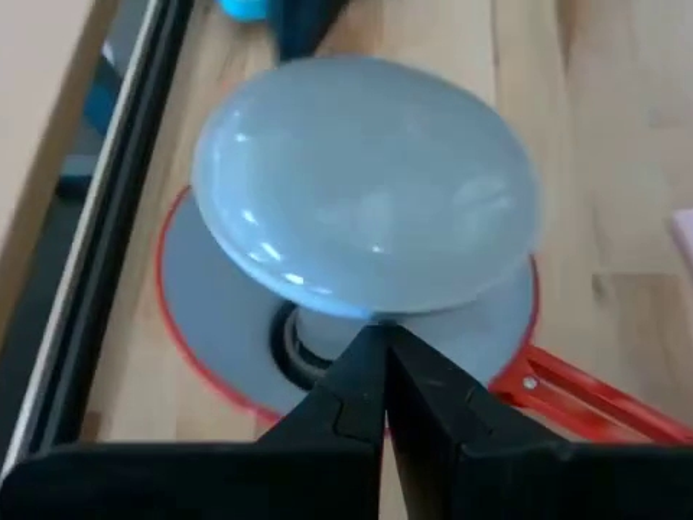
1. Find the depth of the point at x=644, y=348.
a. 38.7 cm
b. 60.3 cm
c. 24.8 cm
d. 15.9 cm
c. 24.8 cm
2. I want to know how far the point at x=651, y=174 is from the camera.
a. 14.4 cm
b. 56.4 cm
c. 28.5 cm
c. 28.5 cm
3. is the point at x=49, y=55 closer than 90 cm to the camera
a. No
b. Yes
b. Yes
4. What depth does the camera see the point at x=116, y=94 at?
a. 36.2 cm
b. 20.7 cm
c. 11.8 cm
a. 36.2 cm
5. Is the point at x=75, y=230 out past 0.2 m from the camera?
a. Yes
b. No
a. Yes
